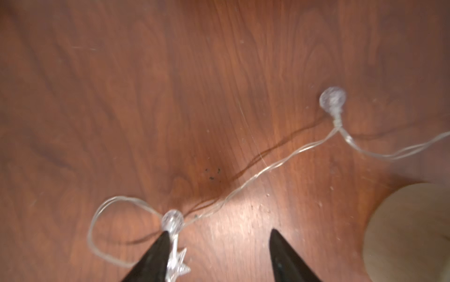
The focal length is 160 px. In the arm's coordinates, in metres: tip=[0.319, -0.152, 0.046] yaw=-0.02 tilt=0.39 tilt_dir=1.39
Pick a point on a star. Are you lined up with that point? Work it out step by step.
Star: pixel (177, 268)
Where the gripper would land: (218, 206)
Gap right in the image ≈ -0.036 m
Gap up in the image ≈ -0.051 m
Image right, in the arm's axes = (cos(yaw), sin(yaw)) = (cos(-0.02), sin(-0.02)) = (1.000, -0.020)
Image up, in the arm's axes = (-sin(yaw), cos(yaw)) = (0.020, 1.000)
Move = gap right * image right + gap up * image up = -0.036 * (1.000, -0.020) + (-0.051) * (0.020, 1.000) = (-0.037, -0.050) m
Goal = tip + move = (0.319, -0.152) + (-0.037, -0.050) = (0.282, -0.202) m
Length of the move = sqrt((-0.037)^2 + (-0.050)^2) = 0.062 m
Lined up (within 0.02 m)? 0.062 >= 0.02, so no
